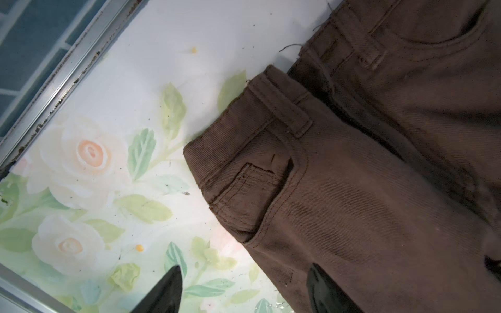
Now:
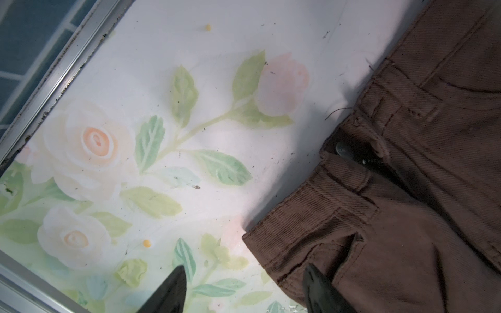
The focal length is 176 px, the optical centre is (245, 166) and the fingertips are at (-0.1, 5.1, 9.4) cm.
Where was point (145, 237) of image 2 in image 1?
[138, 242]
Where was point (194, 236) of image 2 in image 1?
[185, 239]
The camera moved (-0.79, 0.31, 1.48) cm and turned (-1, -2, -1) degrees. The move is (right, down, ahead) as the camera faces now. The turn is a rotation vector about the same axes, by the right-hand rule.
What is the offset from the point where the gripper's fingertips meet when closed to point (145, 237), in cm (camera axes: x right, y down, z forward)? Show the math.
Match in image 1: (138, 242)
Lens distortion: small
With the camera's turn undone = (138, 242) rotated by (1, 2, 1) degrees = (146, 235)
Shift in y = 235 - 237 = -2 px, too small to triangulate
Depth by eye ≈ 17.3 cm
Right of the camera ≈ -9.8 cm
Down from the camera ≈ 6.5 cm
From the fingertips = (right, down, depth) - fingertips = (-9.8, 6.5, 17.3) - (-0.1, 5.1, 9.4) = (-9.7, 1.4, 7.9) cm
Would the fingertips close on that exact spot? no
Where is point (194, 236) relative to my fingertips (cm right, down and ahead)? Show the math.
Match in image 1: (185, 239)
Lens distortion: small
With the camera's turn undone = (185, 239) rotated by (1, 2, 1) degrees = (191, 234)
Shift in x = 191 - 194 = -3 px, too small to triangulate
Depth by eye ≈ 17.5 cm
Right of the camera ≈ -5.0 cm
Down from the camera ≈ 6.5 cm
From the fingertips = (right, down, depth) - fingertips = (-5.0, 6.5, 17.5) - (-0.1, 5.1, 9.4) = (-4.9, 1.4, 8.1) cm
Would the fingertips close on that exact spot? no
